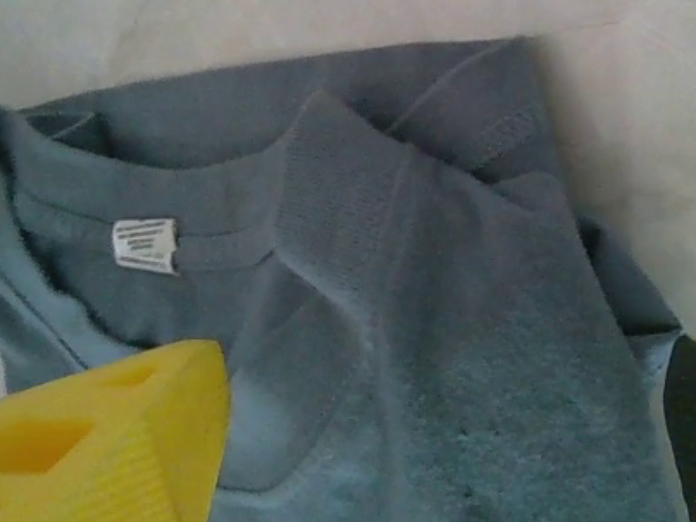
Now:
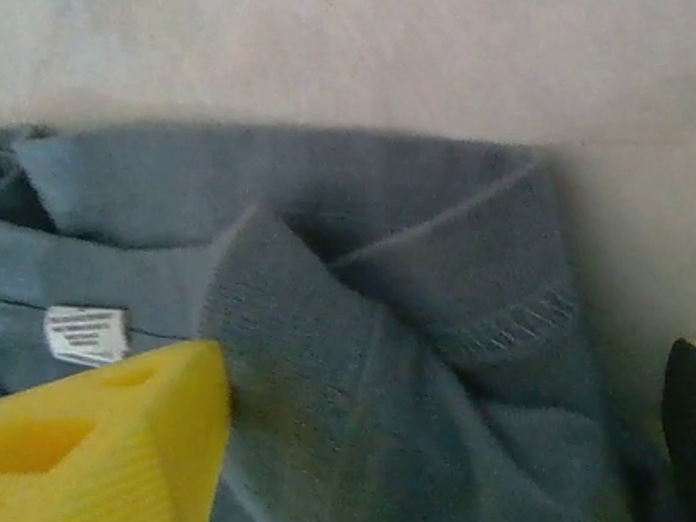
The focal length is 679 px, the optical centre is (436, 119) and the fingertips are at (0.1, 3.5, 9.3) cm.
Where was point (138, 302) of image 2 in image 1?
[188, 211]
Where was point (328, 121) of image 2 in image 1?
[376, 43]
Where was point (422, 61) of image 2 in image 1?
out of view
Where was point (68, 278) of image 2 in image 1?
[132, 196]
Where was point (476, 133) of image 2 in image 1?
[486, 35]
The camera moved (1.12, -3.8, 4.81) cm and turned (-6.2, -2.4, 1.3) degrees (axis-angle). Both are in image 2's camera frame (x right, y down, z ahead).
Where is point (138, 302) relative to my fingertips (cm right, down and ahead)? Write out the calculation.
Match in image 1: (188, 211)
Lens distortion: small
With the camera's turn undone = (188, 211) rotated by (6.2, 2.4, -1.3) degrees = (223, 141)
Disparity in y = 141 - 302 = -161 px
Pixels from centre = 141 - 119 = 22 px
Depth = (focal length × move down - pixels from centre × move ahead) / disparity = (679 × (-3.8) - 22 × 4.81) / (-161) = (-2580.2 - 105.82) / (-161) = -2686.02 / (-161) = 16.7 cm
Right of the camera = (x - centre x) × depth / focal length = (138 - 436) × 16.7 / 679 = -7.3 cm
Down from the camera = (y - centre y) × depth / focal length = (302 - 119) × 16.7 / 679 = 4.5 cm
Offset = (right, down, depth) - fingertips = (-7.3, 4.5, 16.7) - (0.1, 3.5, 9.3) = (-7.4, 1.0, 7.4) cm
Is that point where the fingertips would close? no
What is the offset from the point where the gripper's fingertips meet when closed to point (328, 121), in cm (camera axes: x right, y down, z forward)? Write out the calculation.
Match in image 1: (376, 43)
Lens distortion: small
With the camera's turn undone = (376, 43) rotated by (6.2, 2.4, -1.3) degrees = (401, -31)
Disparity in y = -31 - 121 = -152 px
Pixels from centre = -31 - 119 = -150 px
Depth = (focal length × move down - pixels from centre × move ahead) / disparity = (679 × (-3.8) - (-150) × 4.81) / (-152) = (-2580.2 - (-721.5)) / (-152) = -1858.7 / (-152) = 12.2 cm
Right of the camera = (x - centre x) × depth / focal length = (328 - 436) × 12.2 / 679 = -1.9 cm
Down from the camera = (y - centre y) × depth / focal length = (121 - 119) × 12.2 / 679 = 0.0 cm
Offset = (right, down, depth) - fingertips = (-1.9, 0.0, 12.2) - (0.1, 3.5, 9.3) = (-2.0, -3.5, 2.9) cm
Is that point where the fingertips would close? no
